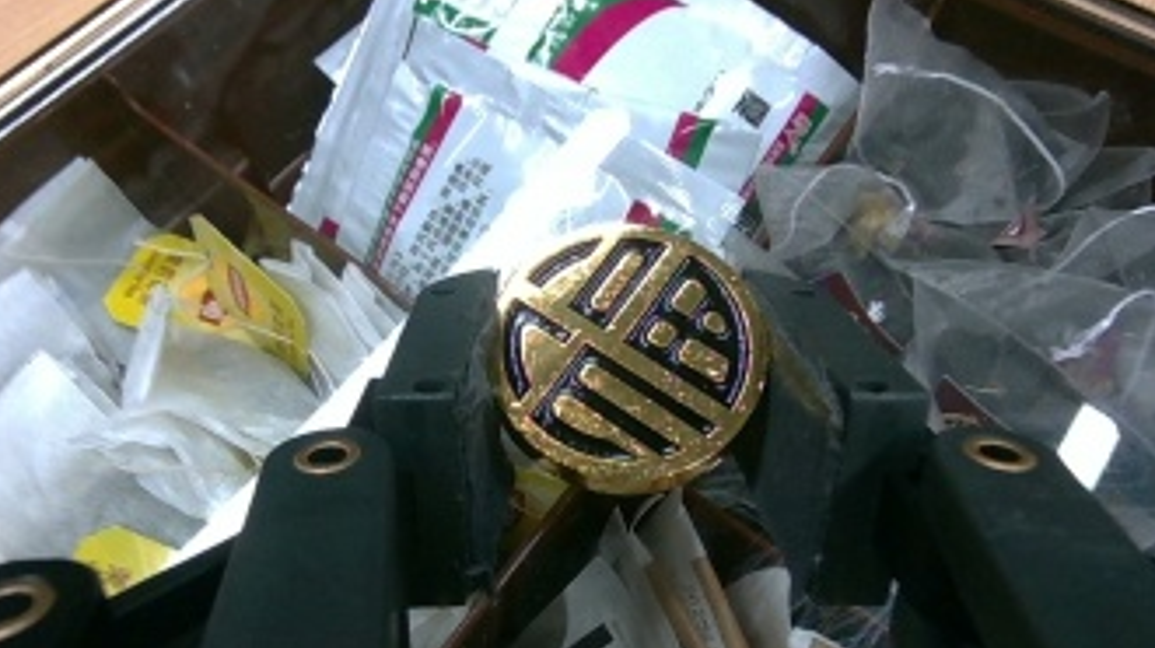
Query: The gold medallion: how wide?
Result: A gripper closing on the gold medallion needs an opening of about 3.2 cm.
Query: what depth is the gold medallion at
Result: The range from the camera to the gold medallion is 9.3 cm.
